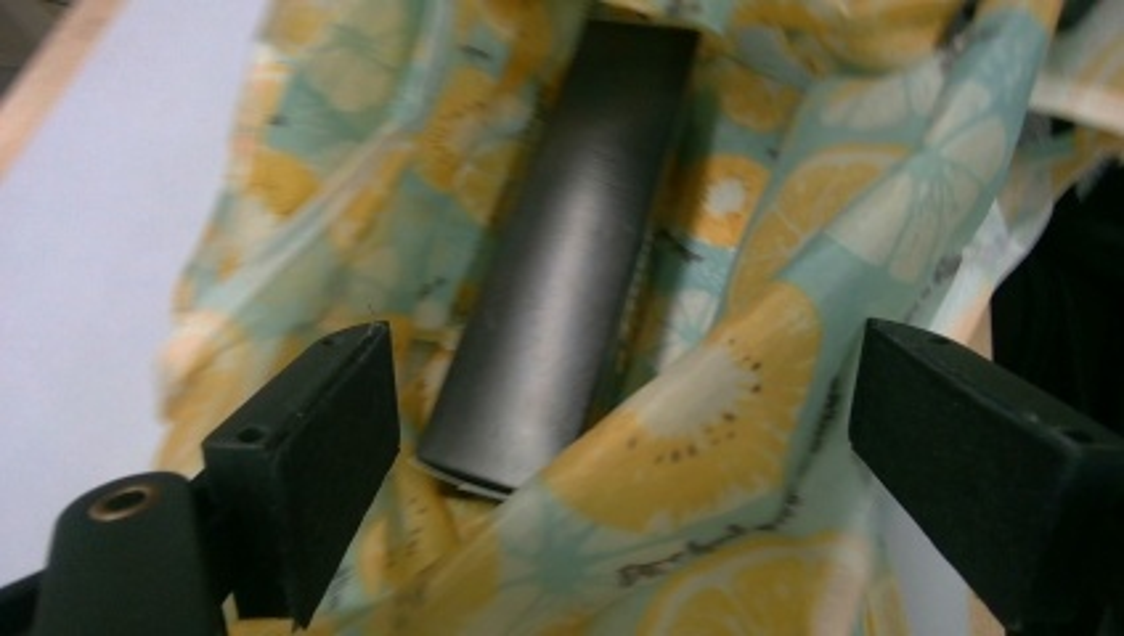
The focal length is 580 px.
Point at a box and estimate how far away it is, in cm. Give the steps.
Location: (558, 266)
Opposite edges: (498, 231), (632, 281)
Span in the image = √((632 - 498)² + (281 - 231)²) = 143 px
True span ≈ 5.0 cm
Depth = focal length × true span / span in the image = 580 × 5.0 / 143 = 20.3 cm
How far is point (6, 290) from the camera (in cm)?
29.6
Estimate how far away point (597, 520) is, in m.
0.097
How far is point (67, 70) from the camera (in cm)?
37.1
